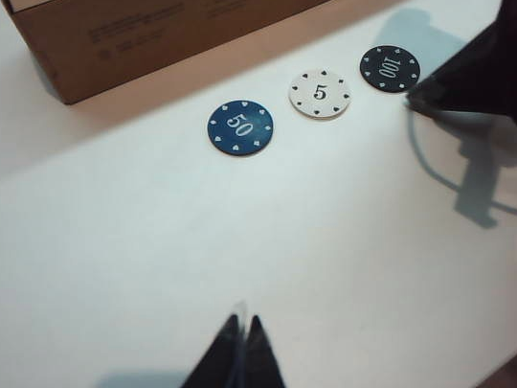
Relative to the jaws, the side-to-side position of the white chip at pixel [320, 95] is 2.9 cm to the right.
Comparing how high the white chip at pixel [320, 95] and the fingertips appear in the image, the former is higher.
